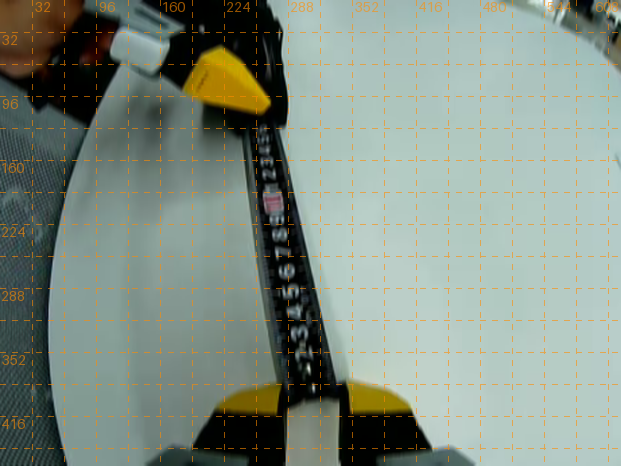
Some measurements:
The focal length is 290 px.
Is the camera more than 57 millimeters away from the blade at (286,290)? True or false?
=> true
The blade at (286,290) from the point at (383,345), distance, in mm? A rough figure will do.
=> approx. 55 millimeters
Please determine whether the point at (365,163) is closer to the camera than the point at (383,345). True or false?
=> false
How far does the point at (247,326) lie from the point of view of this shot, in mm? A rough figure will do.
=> approx. 135 millimeters
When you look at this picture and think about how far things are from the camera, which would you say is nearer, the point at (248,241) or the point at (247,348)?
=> the point at (247,348)
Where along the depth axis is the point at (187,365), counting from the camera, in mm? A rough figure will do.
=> approx. 129 millimeters
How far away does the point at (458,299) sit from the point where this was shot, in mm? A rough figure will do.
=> approx. 131 millimeters
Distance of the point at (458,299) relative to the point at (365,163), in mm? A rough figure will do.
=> approx. 95 millimeters
